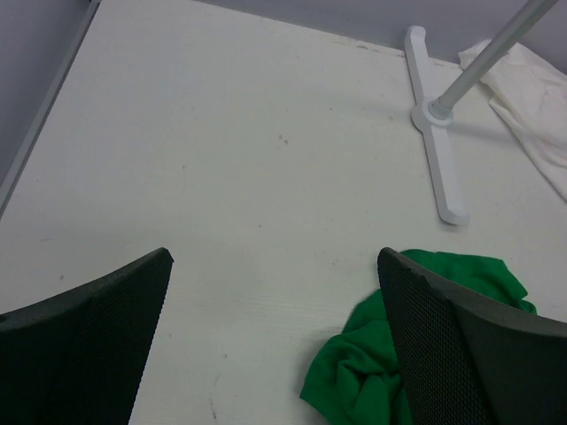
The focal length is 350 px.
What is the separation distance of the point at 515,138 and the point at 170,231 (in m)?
0.570

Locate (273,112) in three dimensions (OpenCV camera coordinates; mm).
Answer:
(-23, -150, 501)

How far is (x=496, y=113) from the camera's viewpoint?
1.947 feet

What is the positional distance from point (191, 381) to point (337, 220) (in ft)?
0.829

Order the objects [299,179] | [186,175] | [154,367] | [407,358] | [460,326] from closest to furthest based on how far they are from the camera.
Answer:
[460,326]
[407,358]
[154,367]
[186,175]
[299,179]

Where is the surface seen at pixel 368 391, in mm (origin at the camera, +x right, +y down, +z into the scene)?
(72, 160, 310)

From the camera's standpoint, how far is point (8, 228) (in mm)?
370

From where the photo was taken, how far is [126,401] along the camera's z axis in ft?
0.352

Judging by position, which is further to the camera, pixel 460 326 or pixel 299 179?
pixel 299 179

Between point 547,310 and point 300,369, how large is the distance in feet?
1.148

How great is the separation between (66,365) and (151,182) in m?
0.371

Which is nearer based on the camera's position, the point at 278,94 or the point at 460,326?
the point at 460,326

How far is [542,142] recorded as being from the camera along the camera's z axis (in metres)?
0.570

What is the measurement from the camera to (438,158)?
1.647ft

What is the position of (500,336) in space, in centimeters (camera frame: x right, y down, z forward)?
(4.2, 2.4, 6.7)

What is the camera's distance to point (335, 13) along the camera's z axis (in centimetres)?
59.4

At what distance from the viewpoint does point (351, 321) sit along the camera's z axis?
40.0cm

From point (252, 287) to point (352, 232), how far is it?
0.147 m

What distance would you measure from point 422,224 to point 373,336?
18.6 cm

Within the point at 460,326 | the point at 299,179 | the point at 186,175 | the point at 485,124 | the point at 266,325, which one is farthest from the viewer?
the point at 485,124

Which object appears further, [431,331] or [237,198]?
[237,198]

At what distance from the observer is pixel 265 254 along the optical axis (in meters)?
0.416

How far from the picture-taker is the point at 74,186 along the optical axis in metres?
0.402
